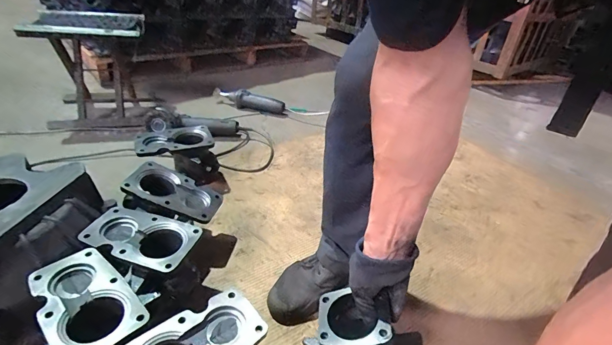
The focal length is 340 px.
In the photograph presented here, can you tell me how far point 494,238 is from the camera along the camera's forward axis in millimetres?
871

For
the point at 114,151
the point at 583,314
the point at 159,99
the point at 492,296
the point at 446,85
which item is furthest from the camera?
the point at 159,99

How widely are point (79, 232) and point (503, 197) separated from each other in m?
1.058

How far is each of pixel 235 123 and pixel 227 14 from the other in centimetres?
71.4

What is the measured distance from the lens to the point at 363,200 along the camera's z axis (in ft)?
1.817

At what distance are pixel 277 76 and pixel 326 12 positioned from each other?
2.952 feet

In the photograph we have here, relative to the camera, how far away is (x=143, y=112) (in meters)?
1.245

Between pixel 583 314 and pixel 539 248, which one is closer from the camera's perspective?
pixel 583 314

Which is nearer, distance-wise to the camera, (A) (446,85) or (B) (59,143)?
(A) (446,85)

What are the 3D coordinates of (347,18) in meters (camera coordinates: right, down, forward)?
(0.275, -1.017, 2.277)

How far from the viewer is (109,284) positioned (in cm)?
51.9

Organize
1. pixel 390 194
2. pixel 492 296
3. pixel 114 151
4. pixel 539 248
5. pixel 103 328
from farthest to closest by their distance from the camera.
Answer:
pixel 114 151 > pixel 539 248 > pixel 492 296 > pixel 103 328 > pixel 390 194

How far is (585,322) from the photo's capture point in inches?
9.31

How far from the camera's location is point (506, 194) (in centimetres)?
102.4

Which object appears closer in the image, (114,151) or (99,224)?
(99,224)

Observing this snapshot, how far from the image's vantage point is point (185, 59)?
1.550 m

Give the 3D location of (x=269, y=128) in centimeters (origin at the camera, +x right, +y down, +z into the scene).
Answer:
(-12.9, -15.4, 121.2)

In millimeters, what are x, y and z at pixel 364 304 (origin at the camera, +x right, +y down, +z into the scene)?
(81, 183, 478)

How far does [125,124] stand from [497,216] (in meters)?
1.161

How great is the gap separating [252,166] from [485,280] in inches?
26.66

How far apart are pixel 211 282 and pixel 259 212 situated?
0.755 feet

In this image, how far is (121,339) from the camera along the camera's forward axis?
1.494 ft

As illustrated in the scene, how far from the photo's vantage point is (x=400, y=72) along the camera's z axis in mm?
321
